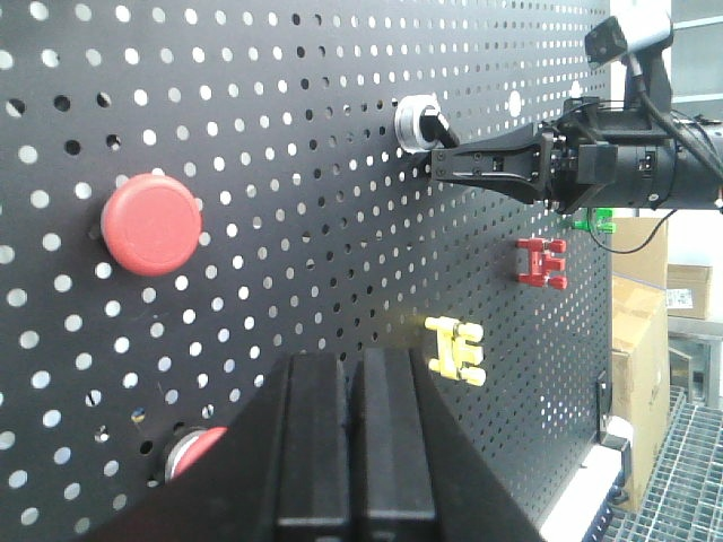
[request] Is the red button @ (151,215)'s width under 1.9 centimetres? (yes/no)
[reply] no
[request] If I'm looking through this camera, how far away is the yellow-tipped switch @ (458,358)? Tell me briefly.
[reply] It's 37.9 centimetres away.
[request] Looking at this photo, what's the depth of the red button @ (151,215)? Tell me briefly.
[reply] 20.9 centimetres.
